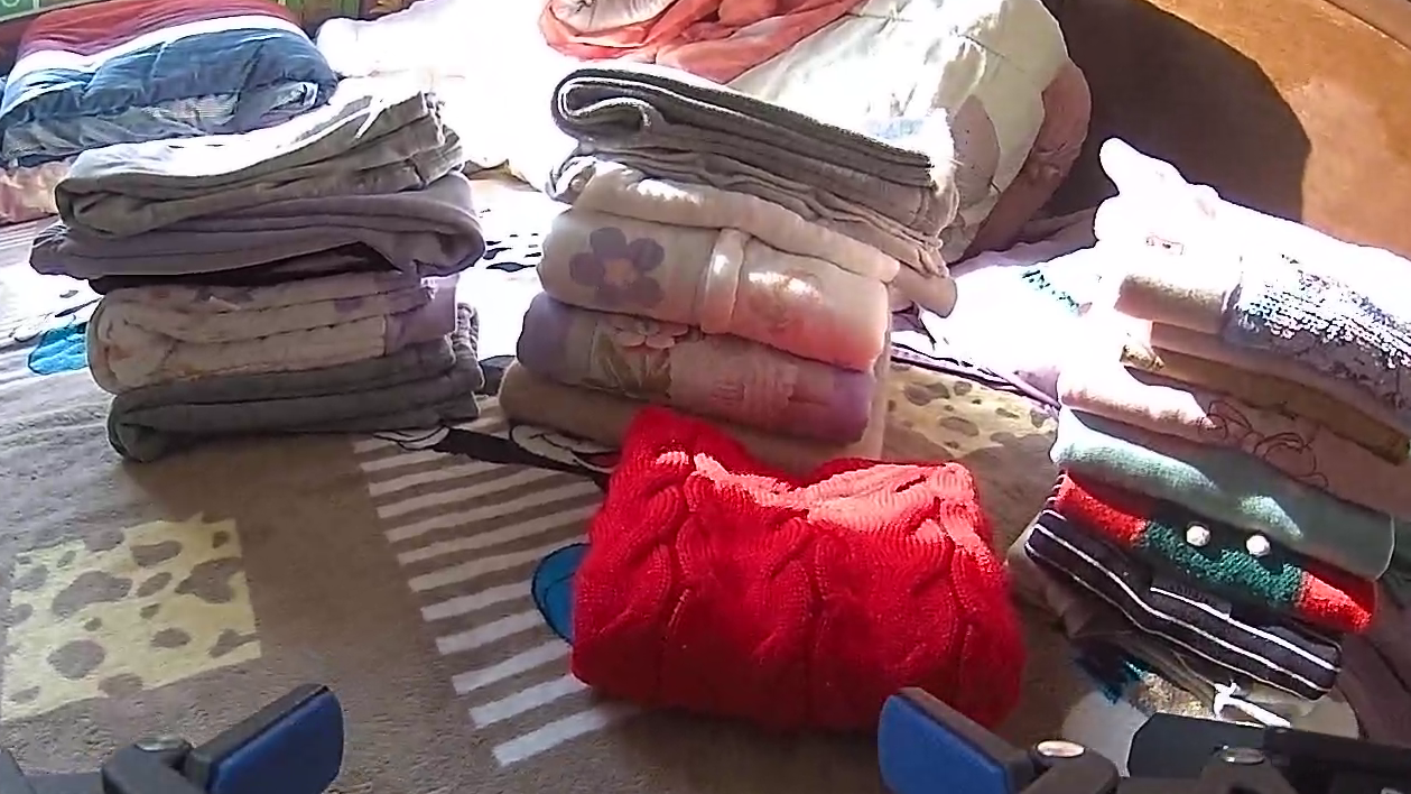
Would you say the red sweater located at (795, 582) is wider than 30 centimeters?
=> no
Report the depth value at the red sweater located at (795, 582). (in cm)
=> 33.3 centimeters
